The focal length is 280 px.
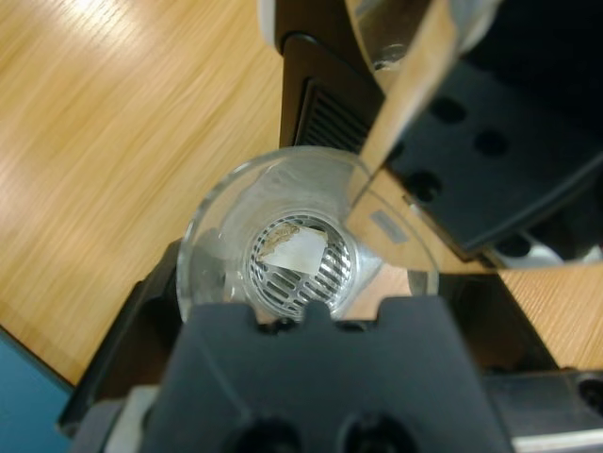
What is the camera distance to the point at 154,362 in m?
0.080

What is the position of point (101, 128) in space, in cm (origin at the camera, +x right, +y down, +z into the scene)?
(-12.8, -7.2, 17.2)

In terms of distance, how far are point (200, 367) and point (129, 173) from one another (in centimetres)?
16.9

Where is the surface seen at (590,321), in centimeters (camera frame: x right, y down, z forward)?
(22.7, 6.2, 21.9)

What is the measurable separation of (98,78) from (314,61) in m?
0.176

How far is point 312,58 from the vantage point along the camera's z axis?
0.233 ft

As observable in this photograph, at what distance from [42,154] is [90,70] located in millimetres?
60

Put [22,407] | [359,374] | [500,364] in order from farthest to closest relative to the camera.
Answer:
[22,407]
[500,364]
[359,374]

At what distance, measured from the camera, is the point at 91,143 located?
0.559ft

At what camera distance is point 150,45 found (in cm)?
17.8

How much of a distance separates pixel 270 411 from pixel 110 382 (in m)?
0.045

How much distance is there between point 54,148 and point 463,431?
9.19 inches

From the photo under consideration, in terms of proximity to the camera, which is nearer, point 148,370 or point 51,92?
point 148,370

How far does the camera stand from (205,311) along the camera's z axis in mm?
57

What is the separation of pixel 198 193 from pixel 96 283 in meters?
0.081

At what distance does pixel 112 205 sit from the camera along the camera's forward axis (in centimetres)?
17.1

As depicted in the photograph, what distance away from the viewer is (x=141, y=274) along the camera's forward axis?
0.172 metres

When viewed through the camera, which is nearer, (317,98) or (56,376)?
(317,98)

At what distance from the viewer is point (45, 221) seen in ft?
0.540

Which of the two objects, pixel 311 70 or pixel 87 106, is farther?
pixel 87 106

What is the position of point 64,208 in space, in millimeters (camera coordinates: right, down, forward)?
(-146, -22, 166)

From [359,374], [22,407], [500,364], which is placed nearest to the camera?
[359,374]

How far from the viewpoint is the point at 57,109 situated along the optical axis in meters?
0.168
